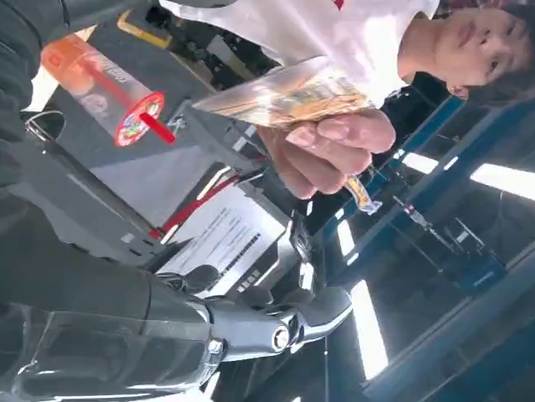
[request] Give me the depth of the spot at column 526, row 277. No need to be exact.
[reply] 206cm
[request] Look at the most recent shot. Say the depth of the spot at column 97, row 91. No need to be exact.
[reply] 46cm
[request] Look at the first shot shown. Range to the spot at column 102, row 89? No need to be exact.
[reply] 45cm
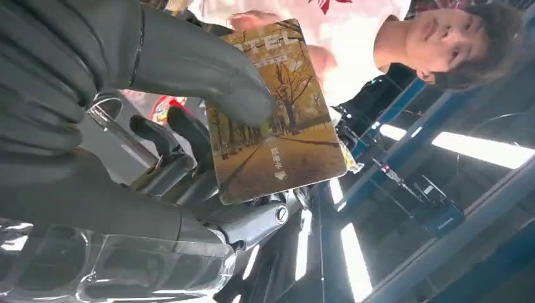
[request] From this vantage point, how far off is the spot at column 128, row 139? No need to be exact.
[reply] 196cm
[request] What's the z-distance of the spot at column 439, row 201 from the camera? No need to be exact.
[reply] 199cm
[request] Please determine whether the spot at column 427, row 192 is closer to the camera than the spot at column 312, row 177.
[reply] No
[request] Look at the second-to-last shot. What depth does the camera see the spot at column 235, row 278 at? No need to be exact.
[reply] 731cm
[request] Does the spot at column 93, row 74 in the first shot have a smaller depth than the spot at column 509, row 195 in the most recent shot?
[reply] Yes
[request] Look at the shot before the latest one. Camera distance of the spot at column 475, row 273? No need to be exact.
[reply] 208cm
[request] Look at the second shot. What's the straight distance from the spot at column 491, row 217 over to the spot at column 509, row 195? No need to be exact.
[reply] 20cm
